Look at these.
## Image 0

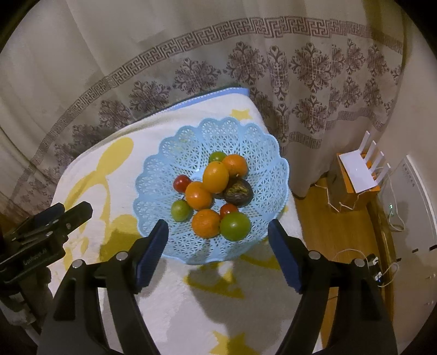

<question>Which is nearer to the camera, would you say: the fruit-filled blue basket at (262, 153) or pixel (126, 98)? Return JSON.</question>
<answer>{"result": "fruit-filled blue basket at (262, 153)"}</answer>
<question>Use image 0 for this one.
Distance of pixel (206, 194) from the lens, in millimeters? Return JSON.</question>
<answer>{"result_mm": 225}</answer>
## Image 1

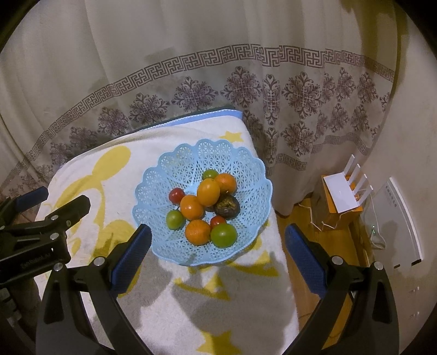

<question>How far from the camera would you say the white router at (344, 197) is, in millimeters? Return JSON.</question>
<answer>{"result_mm": 665}</answer>
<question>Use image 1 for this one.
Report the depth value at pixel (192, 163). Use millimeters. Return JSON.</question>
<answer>{"result_mm": 315}</answer>
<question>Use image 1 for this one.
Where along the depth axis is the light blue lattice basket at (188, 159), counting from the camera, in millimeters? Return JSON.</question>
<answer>{"result_mm": 313}</answer>
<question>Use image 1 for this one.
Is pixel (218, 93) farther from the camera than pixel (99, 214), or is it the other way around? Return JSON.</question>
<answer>{"result": "pixel (218, 93)"}</answer>
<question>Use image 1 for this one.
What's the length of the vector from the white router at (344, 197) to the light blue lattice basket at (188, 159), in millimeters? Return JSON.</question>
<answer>{"result_mm": 791}</answer>
